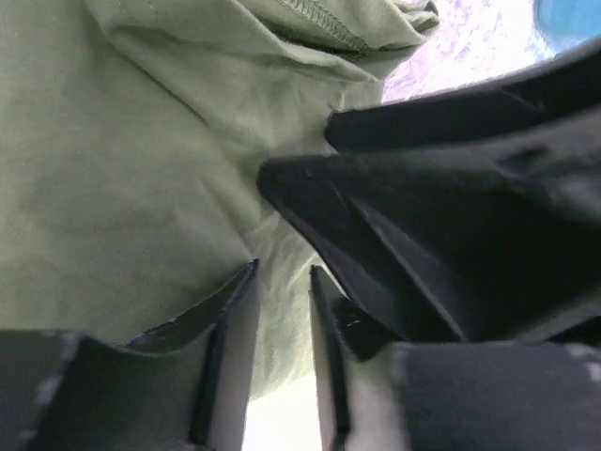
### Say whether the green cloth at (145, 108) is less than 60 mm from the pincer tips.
no

